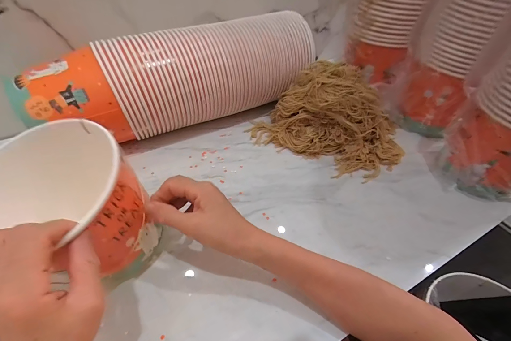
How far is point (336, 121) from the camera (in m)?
0.42
